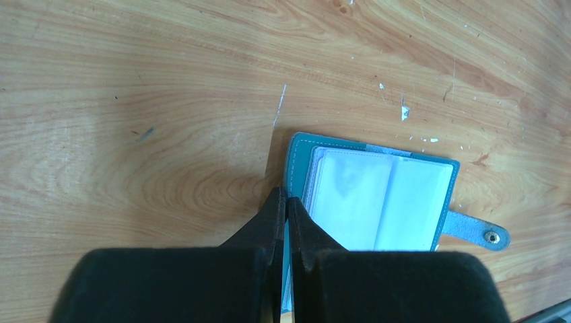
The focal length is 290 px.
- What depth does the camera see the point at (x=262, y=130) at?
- That's 14.8 centimeters.
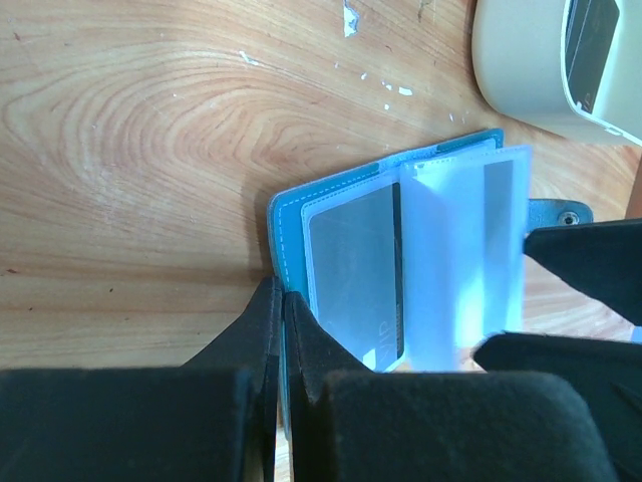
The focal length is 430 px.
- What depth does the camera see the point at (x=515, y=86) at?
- That's 19.7 centimeters.
